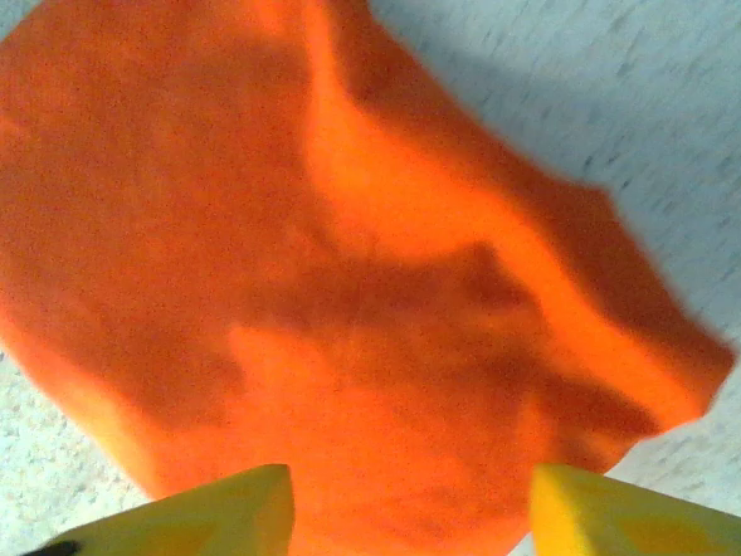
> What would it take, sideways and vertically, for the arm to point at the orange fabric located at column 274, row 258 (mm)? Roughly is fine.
47 mm left, 11 mm up
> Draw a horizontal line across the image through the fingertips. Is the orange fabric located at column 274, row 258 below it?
no
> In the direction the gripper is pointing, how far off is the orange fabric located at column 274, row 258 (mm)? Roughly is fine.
94 mm
